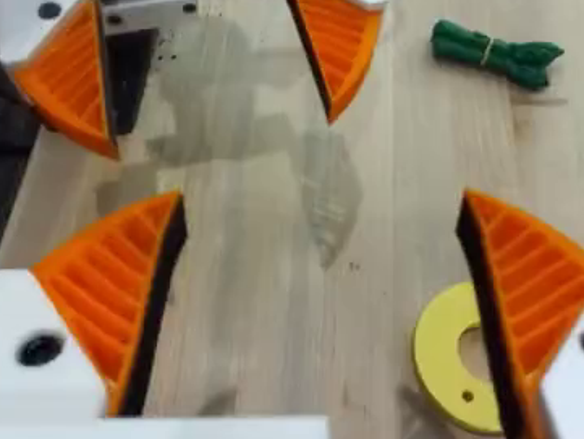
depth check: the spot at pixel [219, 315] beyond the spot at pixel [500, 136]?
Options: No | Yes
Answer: No
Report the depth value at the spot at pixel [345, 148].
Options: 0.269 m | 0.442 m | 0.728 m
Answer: 0.442 m
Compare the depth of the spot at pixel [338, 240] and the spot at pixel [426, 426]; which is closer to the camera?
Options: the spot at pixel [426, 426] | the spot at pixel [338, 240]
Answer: the spot at pixel [426, 426]
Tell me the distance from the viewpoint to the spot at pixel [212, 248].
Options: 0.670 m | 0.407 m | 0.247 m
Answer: 0.407 m
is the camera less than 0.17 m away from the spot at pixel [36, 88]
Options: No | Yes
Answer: No
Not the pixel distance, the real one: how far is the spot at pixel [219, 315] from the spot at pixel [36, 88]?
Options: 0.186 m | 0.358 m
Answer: 0.186 m
